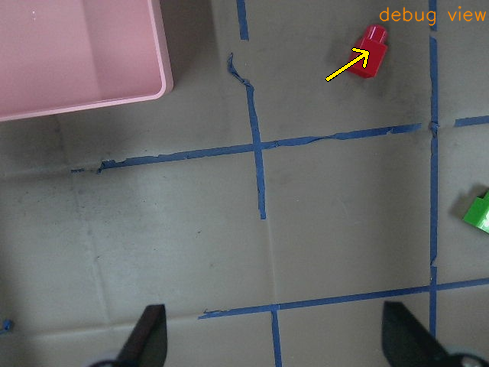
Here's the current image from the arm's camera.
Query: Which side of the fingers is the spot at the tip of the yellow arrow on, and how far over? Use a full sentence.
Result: Taken left-right from the claw, the spot at the tip of the yellow arrow is located 131 mm to the right.
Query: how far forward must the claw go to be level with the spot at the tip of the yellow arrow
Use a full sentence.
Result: To be level with the spot at the tip of the yellow arrow, the gripper must still advance 285 mm.
